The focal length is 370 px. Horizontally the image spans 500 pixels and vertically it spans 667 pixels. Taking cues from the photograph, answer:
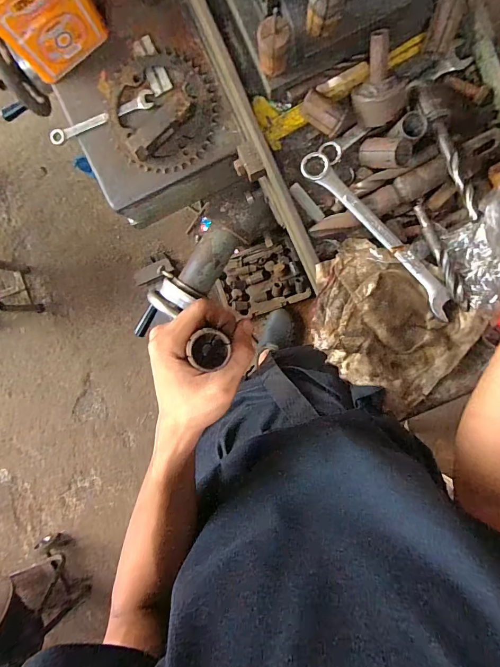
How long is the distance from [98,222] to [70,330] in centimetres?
43.2

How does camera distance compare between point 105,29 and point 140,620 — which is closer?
point 140,620

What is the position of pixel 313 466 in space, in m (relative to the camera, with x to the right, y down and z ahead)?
(0.060, 0.124, 0.343)

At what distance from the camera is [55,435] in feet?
4.83

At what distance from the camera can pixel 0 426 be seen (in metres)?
1.48

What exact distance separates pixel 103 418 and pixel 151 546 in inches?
49.54

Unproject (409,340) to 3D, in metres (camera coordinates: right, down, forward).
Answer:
(0.193, 0.008, 0.445)

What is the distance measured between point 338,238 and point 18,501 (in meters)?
1.69

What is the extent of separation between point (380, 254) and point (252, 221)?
0.34 metres

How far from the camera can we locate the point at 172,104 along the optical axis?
491 mm

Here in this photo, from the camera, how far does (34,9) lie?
418 millimetres

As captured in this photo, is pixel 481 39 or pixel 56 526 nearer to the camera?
pixel 481 39

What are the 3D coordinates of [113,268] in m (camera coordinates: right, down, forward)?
(-0.522, -0.249, 1.408)

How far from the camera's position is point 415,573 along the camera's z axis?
236mm

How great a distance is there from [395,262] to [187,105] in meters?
0.34

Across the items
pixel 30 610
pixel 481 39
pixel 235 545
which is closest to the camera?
pixel 235 545

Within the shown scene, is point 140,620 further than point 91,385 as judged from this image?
No

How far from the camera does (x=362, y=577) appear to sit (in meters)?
0.25

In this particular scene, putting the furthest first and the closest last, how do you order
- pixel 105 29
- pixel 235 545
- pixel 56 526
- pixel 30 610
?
1. pixel 56 526
2. pixel 30 610
3. pixel 105 29
4. pixel 235 545

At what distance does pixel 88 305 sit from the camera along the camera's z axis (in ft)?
4.65

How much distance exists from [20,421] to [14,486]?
0.27 m

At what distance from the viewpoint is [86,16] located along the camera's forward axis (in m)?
0.47

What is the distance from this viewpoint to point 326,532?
28.6 centimetres
